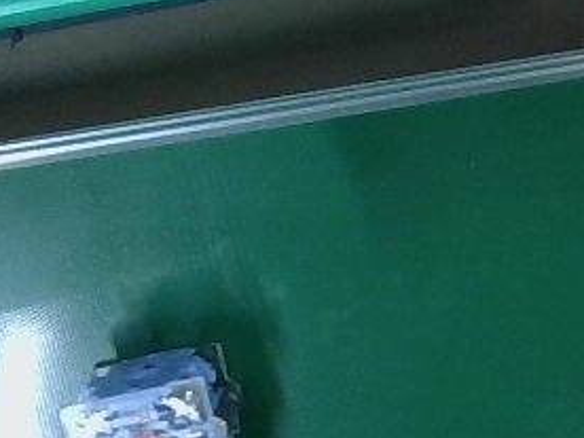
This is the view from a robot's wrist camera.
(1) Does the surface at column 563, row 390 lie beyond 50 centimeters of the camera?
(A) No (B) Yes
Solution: A
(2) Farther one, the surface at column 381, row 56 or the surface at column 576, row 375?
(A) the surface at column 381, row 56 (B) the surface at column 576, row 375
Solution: A
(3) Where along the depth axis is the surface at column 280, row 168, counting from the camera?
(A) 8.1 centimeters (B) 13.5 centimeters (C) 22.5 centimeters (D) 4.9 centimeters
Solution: C
